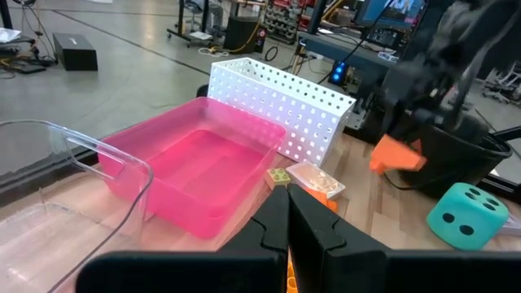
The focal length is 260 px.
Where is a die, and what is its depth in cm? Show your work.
Position in the image: (467, 216)
Opposite edges: (447, 242), (487, 193)
Span in the image = sqrt((487 - 447)**2 + (242 - 193)**2) = 63 px
Real span ~ 10.3 cm
Distance from the camera = focal length * real span / span in the image = 260 * 10.3 / 63 = 42.5 cm
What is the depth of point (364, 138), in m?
0.692
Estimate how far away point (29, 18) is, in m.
3.644
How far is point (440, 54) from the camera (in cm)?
34.0
